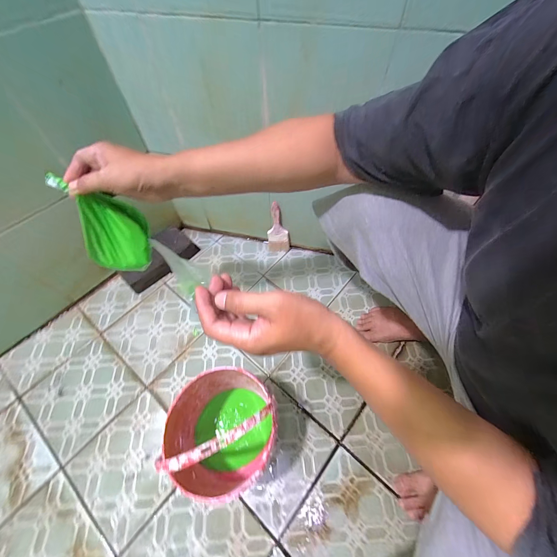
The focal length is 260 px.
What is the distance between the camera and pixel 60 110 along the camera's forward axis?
1.658 feet

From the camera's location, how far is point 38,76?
1.490 ft

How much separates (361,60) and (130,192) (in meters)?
0.40

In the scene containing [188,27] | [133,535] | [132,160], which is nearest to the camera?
[132,160]

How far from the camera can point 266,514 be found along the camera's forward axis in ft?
1.65

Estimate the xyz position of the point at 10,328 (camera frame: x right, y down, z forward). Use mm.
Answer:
(-679, 127, 671)

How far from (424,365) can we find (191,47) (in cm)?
81.0

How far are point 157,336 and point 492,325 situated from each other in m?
0.69

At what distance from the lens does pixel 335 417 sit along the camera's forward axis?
590 mm

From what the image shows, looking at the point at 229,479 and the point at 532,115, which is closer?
the point at 532,115

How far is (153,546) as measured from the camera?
48.2 cm

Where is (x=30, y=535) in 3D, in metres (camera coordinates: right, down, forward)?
(-0.461, 0.478, 0.492)

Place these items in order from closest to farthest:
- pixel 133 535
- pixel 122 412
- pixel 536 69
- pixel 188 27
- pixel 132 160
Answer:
pixel 536 69 < pixel 132 160 < pixel 188 27 < pixel 133 535 < pixel 122 412

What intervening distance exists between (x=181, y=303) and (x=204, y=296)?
0.52 meters

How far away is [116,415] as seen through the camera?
594 mm

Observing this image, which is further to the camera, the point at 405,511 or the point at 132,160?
the point at 405,511

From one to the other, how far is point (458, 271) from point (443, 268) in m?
0.02

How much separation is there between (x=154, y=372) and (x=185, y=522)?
29.9cm

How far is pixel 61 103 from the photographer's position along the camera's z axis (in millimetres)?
497

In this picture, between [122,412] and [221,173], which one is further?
[122,412]

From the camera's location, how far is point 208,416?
55.2cm

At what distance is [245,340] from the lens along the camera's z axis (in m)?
0.24

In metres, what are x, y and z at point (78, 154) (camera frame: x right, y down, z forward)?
(-0.264, -0.165, 0.350)
